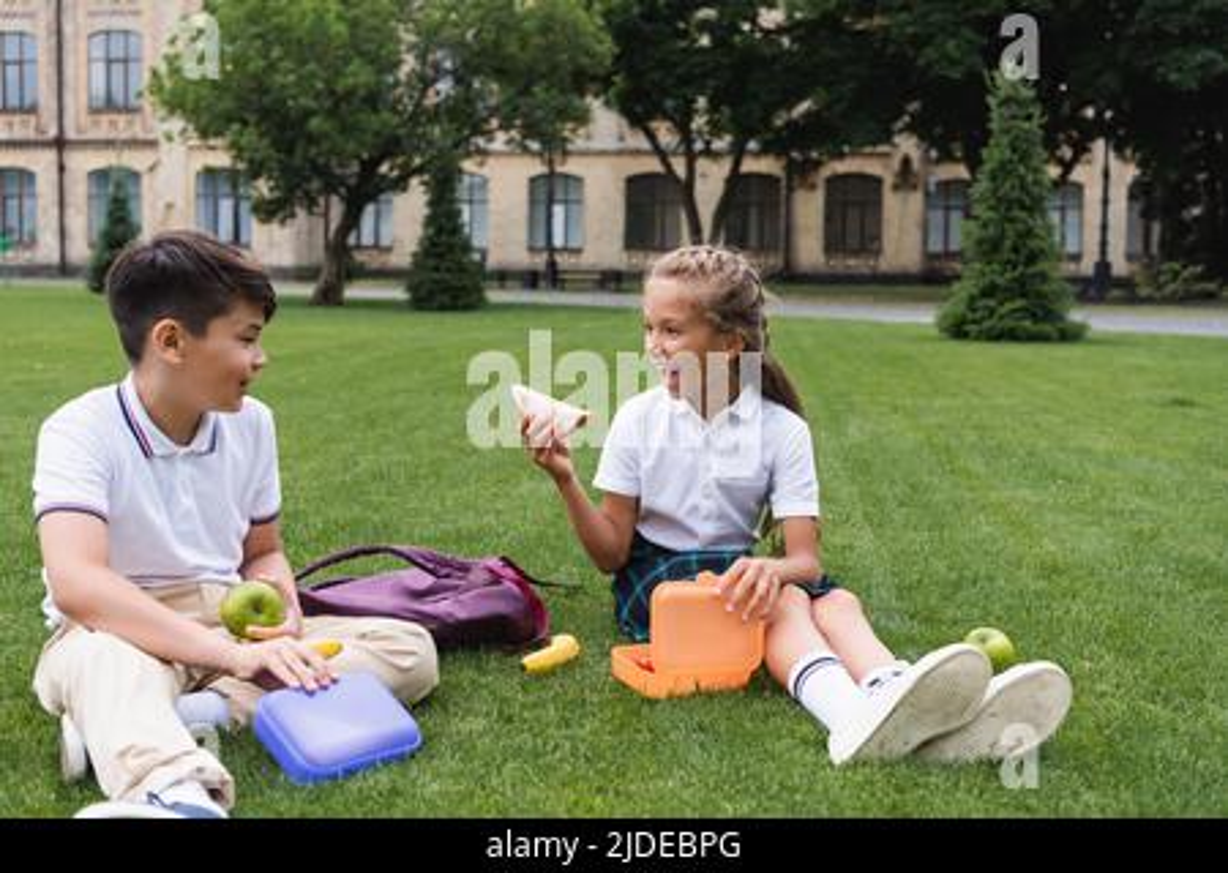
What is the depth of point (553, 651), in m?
4.070
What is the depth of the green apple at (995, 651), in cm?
386.3
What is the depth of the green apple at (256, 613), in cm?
338.1
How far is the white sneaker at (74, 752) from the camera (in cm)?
308.4
